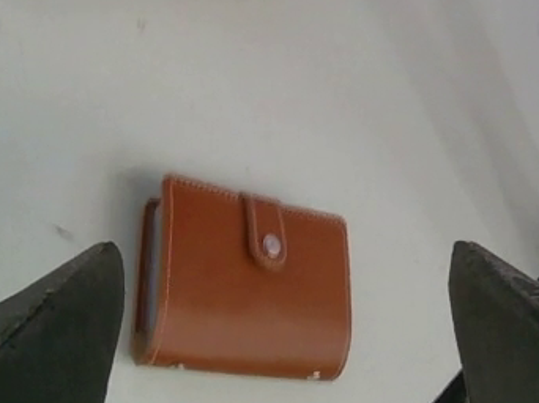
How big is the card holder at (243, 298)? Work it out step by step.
Real size ≈ 7.9 cm
Opposite edges: (238, 374), (253, 193)
Size in pixels = √((253 − 238)² + (374 − 193)²) = 182 px
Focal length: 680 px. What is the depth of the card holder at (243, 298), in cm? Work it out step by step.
Depth = focal length × real size / size in pixels = 680 × 7.9 / 182 = 29.5 cm
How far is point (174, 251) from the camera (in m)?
0.27
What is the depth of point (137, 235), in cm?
29.1
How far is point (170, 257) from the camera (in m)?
0.27
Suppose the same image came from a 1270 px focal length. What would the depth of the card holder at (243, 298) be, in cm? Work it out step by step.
Depth = focal length × real size / size in pixels = 1270 × 7.9 / 182 = 55.1 cm
